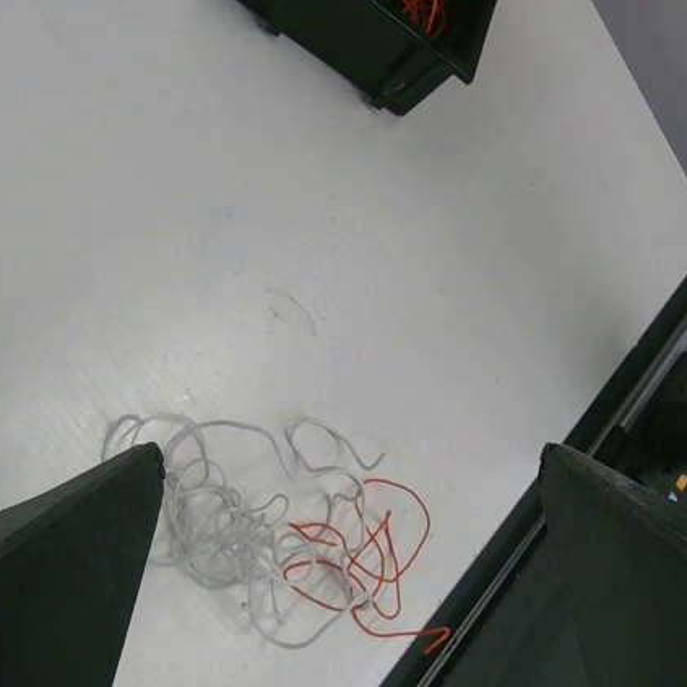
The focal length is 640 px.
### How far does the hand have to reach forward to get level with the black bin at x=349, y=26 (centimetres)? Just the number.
36.6

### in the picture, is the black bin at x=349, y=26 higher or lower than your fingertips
higher

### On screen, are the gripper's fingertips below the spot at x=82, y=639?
no

